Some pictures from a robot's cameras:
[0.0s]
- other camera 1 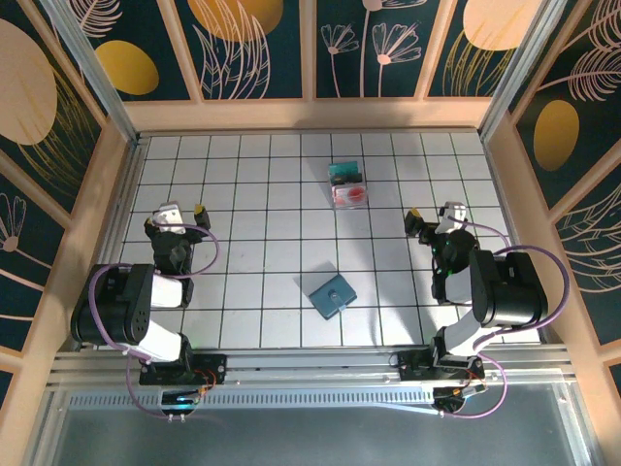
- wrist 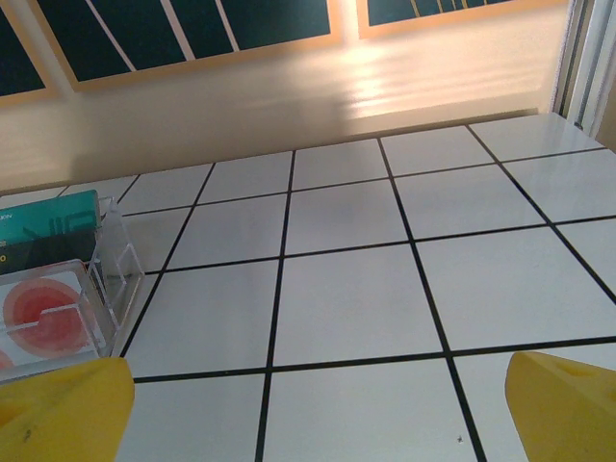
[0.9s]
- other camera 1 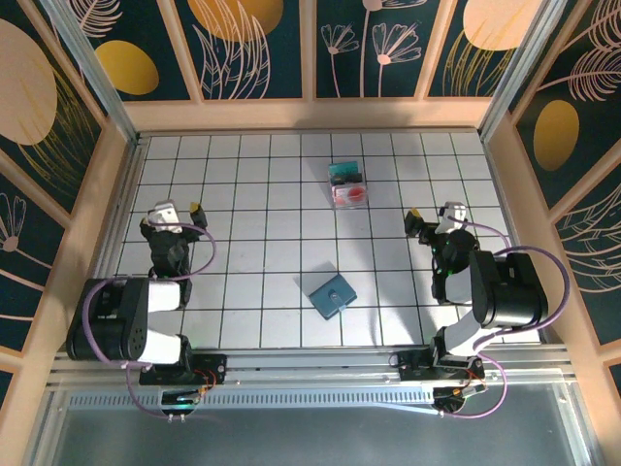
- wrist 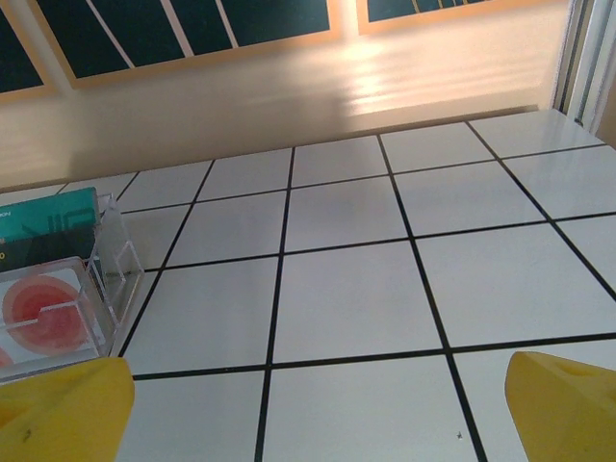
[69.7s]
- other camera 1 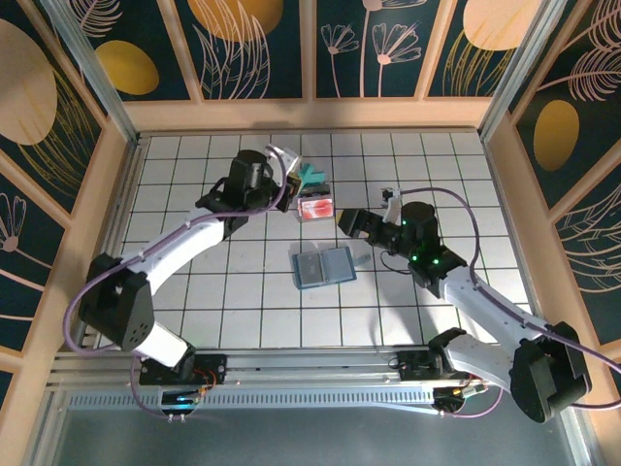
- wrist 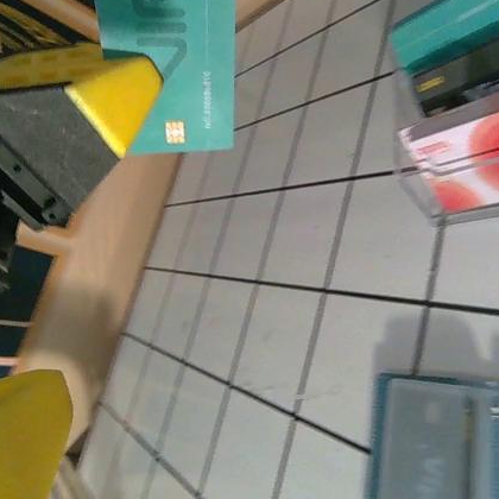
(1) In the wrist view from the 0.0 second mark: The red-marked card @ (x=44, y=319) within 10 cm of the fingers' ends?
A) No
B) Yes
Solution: A
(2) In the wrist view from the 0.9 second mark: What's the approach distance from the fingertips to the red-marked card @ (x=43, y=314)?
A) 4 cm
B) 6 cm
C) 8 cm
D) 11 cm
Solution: D
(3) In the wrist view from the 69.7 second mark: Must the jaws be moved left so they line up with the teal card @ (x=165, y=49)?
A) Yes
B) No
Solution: A
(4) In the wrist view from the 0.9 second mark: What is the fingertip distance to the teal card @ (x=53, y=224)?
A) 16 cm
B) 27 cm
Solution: B
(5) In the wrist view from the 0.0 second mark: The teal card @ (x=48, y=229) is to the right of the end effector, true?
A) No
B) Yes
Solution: A
